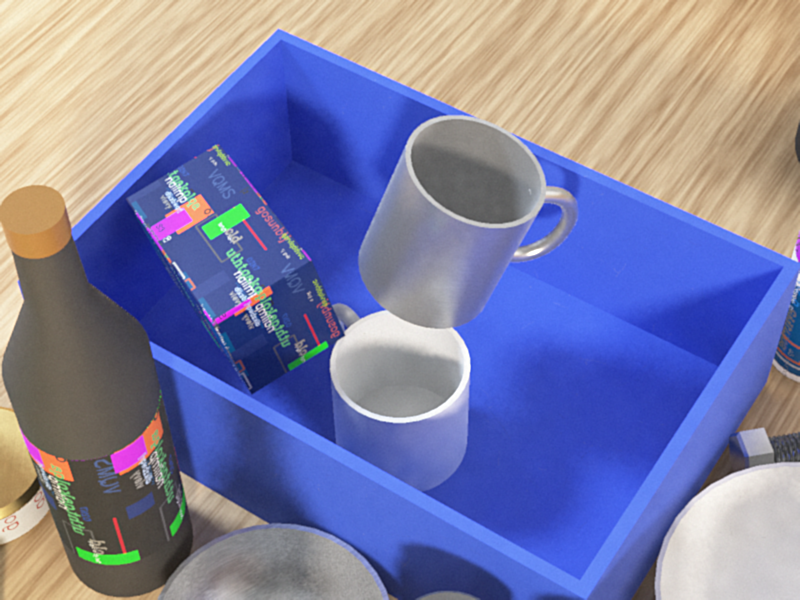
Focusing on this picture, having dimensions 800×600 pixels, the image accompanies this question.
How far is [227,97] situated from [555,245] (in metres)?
0.24

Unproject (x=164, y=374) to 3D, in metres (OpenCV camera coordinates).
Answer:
(-0.134, 0.042, 0.884)

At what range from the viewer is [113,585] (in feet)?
2.97

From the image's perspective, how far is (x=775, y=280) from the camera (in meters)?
0.91

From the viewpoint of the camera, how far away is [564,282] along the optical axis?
1045 millimetres

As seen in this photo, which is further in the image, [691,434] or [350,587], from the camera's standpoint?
[350,587]

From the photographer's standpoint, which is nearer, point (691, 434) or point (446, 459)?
point (691, 434)

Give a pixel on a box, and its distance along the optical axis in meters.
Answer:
(237, 267), 0.887 meters

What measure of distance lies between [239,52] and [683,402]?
0.45 meters

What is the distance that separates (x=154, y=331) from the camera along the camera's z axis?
1.04m

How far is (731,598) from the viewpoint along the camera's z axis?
0.91 meters

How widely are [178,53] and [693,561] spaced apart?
571mm

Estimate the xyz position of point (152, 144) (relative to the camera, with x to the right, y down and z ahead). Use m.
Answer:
(-0.182, -0.115, 1.147)

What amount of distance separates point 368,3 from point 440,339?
39.5 centimetres

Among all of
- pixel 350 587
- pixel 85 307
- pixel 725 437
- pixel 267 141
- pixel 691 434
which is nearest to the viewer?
pixel 85 307

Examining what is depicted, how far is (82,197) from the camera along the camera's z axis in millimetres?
1115

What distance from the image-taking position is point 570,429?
983mm

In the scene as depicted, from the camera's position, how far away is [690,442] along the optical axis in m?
0.85
